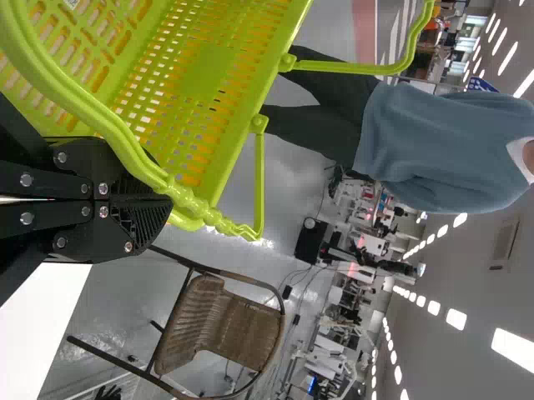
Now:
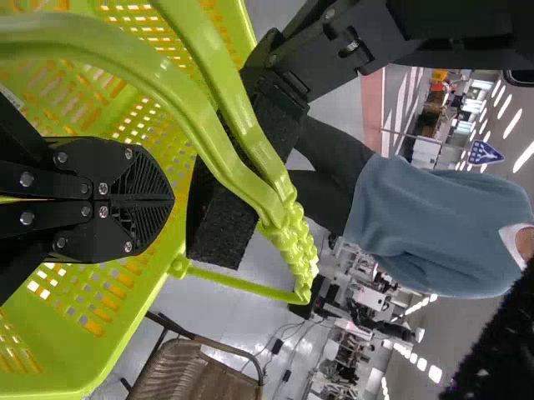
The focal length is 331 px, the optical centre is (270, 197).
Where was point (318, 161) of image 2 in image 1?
[321, 93]
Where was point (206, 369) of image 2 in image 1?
[231, 304]
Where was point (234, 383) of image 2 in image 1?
[257, 315]
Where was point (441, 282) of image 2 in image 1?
[450, 200]
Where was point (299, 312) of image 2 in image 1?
[304, 258]
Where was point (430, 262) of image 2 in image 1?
[439, 183]
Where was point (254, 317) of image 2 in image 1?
[264, 265]
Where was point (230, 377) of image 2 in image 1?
[254, 309]
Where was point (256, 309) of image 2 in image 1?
[265, 257]
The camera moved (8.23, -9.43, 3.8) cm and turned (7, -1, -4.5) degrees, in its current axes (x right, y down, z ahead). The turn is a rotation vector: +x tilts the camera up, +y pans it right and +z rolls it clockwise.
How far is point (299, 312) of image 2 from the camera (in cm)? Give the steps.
In image 1: (304, 258)
Lens distortion: small
Without the rotation = (304, 258) rotated by (-7, 1, 4.5) degrees = (304, 304)
Disparity in y = 304 − 312 = -8 px, too small to triangulate
Depth ≈ 417.1 cm
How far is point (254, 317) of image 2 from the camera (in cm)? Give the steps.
In image 1: (264, 265)
Lens distortion: small
Without the rotation = (264, 265) rotated by (-7, 1, 4.5) degrees = (263, 308)
Disparity in x = 263 − 254 = 9 px, too small to triangulate
Depth ≈ 332.8 cm
